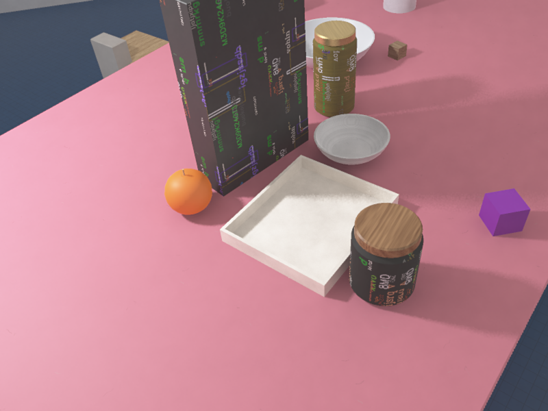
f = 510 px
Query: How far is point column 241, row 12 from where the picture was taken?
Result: 629 mm
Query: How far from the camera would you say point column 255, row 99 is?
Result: 719 mm
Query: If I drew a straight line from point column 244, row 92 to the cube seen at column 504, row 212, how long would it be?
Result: 376 mm
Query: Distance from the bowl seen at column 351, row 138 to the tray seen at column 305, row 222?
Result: 206 mm
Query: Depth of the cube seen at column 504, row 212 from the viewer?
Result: 651 mm
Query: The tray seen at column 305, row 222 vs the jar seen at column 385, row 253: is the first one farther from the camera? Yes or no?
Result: yes
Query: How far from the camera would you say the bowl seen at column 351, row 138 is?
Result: 846 mm
